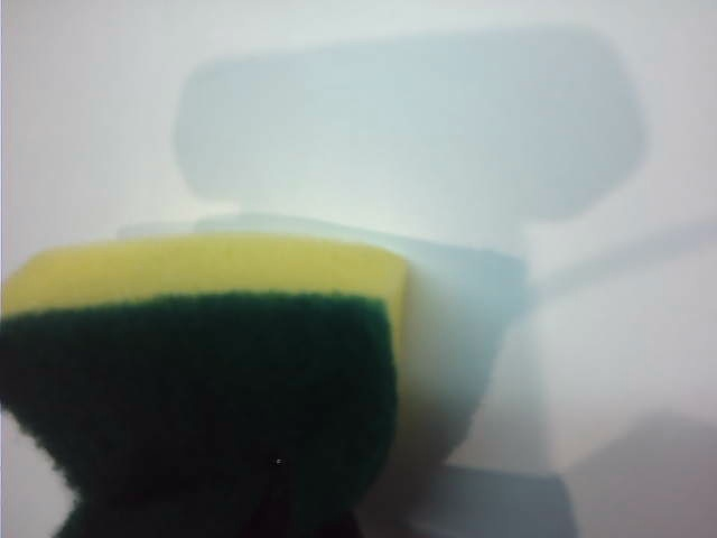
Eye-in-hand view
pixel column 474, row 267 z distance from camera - 7.2 centimeters
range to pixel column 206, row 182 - 8.9 centimeters
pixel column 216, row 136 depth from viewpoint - 8.7 centimeters
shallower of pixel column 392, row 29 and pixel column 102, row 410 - pixel column 392, row 29
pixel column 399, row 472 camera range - 8.7 centimeters
